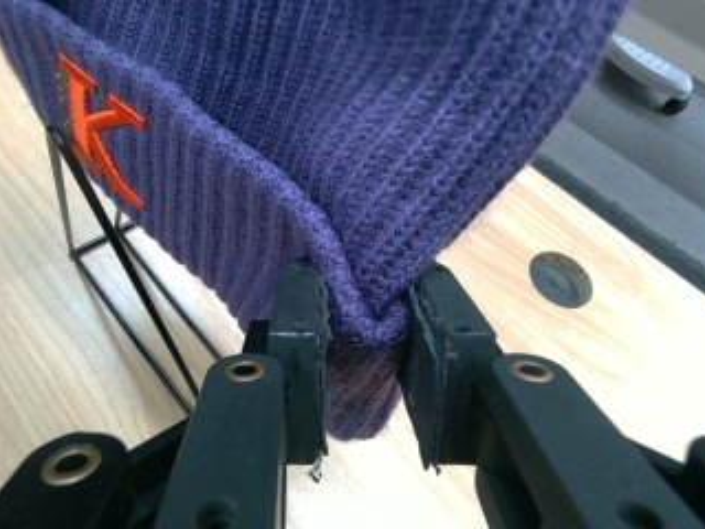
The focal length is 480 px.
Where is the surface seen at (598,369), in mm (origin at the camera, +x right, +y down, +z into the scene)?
(165, 71, 333)

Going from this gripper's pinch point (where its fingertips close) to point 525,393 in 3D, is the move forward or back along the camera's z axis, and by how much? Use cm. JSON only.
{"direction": "back", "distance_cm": 4.9}

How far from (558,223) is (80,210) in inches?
14.43

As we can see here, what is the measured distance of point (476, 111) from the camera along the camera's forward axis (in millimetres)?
72

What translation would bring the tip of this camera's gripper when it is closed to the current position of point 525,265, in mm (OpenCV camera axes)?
(128, -6, 258)

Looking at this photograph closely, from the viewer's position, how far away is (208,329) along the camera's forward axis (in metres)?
0.293

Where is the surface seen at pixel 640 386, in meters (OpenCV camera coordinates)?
(0.192, 0.082, 0.332)

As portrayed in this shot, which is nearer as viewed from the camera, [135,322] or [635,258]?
[135,322]

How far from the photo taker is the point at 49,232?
309 millimetres

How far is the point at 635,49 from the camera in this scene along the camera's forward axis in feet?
5.074

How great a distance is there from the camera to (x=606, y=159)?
4.585 feet

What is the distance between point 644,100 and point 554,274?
1.545 meters

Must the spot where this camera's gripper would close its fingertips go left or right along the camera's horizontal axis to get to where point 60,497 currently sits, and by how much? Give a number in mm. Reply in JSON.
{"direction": "left", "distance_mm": 33}

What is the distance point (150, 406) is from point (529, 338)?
24.8 centimetres

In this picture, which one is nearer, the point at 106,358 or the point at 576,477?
the point at 576,477

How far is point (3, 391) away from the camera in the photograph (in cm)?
25.2

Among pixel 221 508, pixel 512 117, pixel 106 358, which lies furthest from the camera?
pixel 106 358

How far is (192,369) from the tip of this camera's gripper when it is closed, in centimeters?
20.0

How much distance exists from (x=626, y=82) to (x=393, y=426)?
1756 mm

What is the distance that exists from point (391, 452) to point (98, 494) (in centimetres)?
24.5

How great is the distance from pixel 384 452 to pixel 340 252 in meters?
0.215

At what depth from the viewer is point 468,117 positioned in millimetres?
73

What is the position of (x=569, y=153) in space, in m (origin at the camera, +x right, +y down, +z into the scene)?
(0.608, -0.314, 1.388)

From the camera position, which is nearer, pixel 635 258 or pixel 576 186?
pixel 635 258

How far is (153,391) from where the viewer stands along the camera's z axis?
0.878 feet

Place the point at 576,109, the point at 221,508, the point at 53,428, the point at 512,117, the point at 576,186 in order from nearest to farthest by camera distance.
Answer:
the point at 221,508 < the point at 512,117 < the point at 53,428 < the point at 576,186 < the point at 576,109

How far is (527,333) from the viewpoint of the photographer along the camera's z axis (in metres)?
0.338
